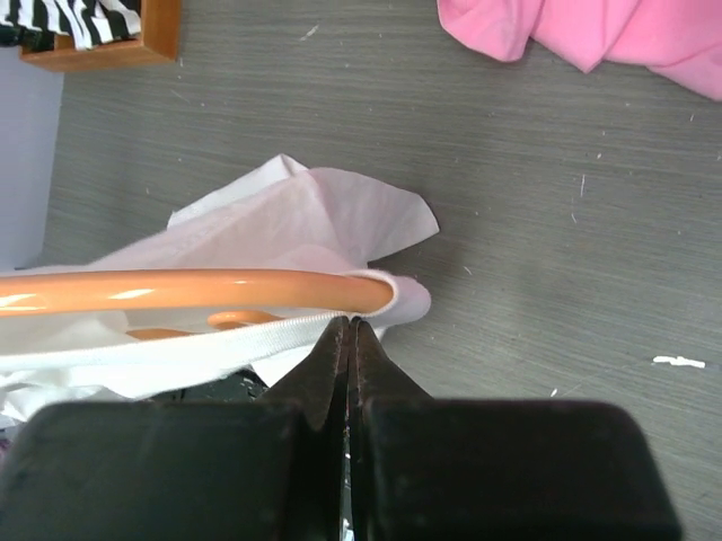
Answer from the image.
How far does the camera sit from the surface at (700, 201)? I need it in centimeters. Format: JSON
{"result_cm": 31.9}
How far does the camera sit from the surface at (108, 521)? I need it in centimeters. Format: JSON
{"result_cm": 2.9}
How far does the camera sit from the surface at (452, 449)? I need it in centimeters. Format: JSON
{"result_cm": 3.2}
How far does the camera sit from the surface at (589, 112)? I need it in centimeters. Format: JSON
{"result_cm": 34.9}
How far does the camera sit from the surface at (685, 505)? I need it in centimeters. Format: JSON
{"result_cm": 32.8}
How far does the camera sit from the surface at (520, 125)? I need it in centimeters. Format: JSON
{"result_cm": 37.2}
